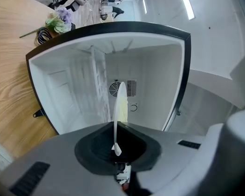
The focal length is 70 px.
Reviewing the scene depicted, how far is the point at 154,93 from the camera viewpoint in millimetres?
246

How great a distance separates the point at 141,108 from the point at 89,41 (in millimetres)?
384

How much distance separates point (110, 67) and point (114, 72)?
0.032 metres

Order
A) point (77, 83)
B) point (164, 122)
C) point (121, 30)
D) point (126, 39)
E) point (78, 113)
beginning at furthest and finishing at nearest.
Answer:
point (78, 113)
point (77, 83)
point (164, 122)
point (126, 39)
point (121, 30)

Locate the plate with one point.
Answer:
(120, 102)

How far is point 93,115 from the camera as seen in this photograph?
1.350 ft

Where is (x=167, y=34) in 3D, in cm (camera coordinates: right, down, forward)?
(8.8, -11.2, 8.9)

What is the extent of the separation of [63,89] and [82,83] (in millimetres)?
100

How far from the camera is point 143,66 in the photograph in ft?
1.004

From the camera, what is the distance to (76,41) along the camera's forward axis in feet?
0.283

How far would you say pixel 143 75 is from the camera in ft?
1.067

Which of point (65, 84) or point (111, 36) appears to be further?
point (65, 84)

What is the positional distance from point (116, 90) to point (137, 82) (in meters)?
0.113

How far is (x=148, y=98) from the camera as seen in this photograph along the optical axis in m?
0.301

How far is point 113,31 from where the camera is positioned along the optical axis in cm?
8.6

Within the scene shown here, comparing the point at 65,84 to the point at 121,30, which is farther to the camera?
the point at 65,84

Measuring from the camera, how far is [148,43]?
126mm

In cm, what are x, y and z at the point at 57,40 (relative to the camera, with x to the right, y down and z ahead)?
(-13.3, -11.5, 7.8)
